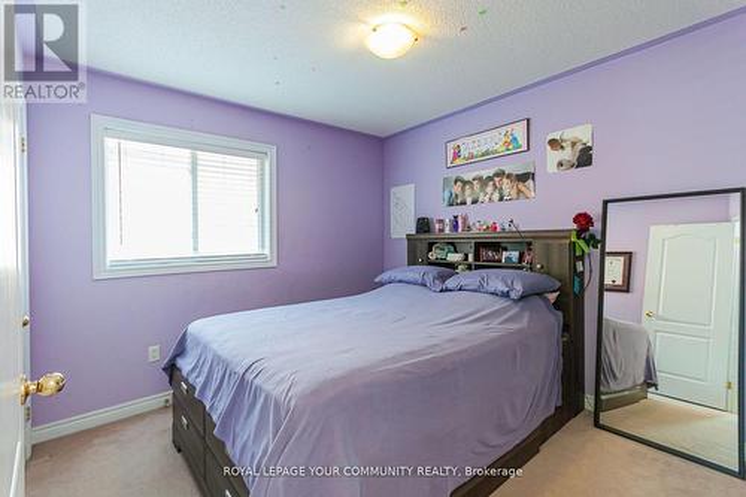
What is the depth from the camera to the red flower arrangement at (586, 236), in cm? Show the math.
Edges: (577, 212), (587, 253)
Physical span across the view ≈ 28.7 cm
Span in pixels = √((587 - 577)² + (253 - 212)²) = 42 px
Focal length ≈ 350 px
Distance = focal length · physical span / span in pixels = 350 · 28.7 / 42 = 239.2 cm
